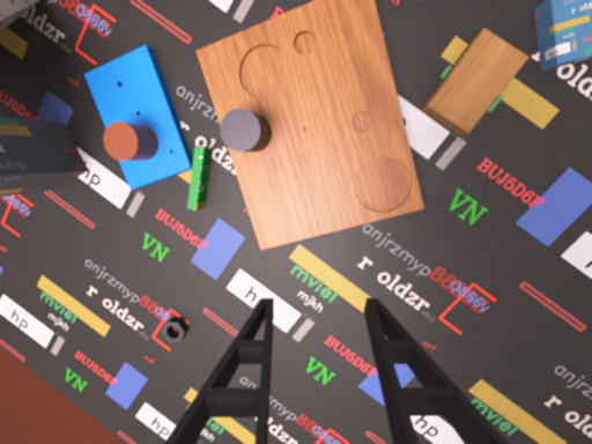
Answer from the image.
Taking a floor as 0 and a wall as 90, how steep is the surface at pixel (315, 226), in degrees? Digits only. 0
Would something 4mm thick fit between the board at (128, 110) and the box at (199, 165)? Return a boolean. true
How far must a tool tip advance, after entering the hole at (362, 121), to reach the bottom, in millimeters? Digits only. 5
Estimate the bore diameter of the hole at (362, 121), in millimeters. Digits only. 19
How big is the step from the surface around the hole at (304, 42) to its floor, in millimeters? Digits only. 8
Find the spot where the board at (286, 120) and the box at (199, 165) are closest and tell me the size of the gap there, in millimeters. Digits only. 19
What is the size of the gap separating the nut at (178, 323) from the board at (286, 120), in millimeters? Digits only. 137
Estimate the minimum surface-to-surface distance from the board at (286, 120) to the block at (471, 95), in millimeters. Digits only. 18
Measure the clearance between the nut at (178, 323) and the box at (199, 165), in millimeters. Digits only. 139
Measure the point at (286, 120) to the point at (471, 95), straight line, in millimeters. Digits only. 159
